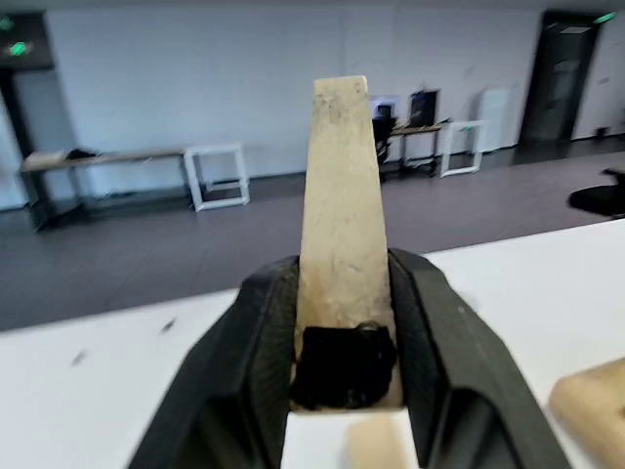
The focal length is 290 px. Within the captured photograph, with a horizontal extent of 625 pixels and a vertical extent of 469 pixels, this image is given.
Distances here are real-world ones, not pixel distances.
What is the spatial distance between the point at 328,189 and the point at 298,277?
0.117ft

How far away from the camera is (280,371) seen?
6.8 cm

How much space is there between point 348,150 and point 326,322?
6.8 centimetres

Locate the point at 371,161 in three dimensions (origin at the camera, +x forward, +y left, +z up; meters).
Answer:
(0.111, -0.019, 0.033)

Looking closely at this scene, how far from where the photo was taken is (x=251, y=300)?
6.9 cm

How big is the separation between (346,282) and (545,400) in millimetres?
290

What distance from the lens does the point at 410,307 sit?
0.067m

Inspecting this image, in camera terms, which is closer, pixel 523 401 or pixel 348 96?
pixel 523 401

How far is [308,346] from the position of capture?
7.8 cm

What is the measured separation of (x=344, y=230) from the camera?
0.312ft

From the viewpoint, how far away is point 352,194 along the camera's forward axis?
0.103 meters

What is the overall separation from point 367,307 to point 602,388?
0.287m

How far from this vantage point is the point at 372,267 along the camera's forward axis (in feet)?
0.285

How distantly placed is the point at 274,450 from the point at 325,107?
123 mm

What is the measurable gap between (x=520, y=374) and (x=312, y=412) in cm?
4.7

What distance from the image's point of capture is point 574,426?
0.768 ft

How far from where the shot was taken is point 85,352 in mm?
362

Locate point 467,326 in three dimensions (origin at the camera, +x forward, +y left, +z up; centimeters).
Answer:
(6.0, -3.0, -1.6)

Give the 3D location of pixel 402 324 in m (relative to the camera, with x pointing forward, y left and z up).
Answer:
(0.072, -0.020, -0.019)

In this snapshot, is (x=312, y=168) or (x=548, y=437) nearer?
(x=548, y=437)
